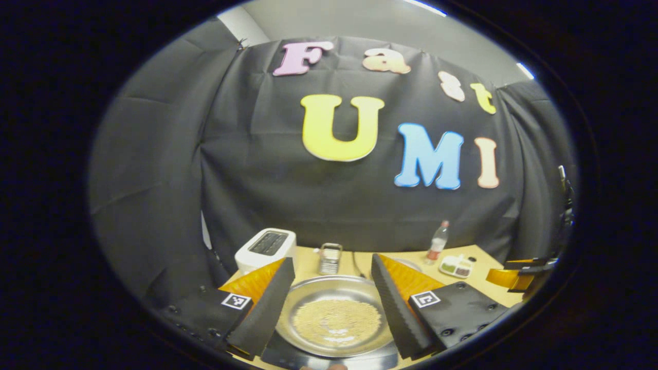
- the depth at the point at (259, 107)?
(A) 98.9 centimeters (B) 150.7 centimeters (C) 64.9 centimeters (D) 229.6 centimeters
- C
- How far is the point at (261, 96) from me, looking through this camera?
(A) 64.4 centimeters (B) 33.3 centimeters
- A
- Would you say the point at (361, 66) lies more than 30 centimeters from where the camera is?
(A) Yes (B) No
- A
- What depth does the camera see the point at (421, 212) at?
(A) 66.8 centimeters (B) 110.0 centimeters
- A
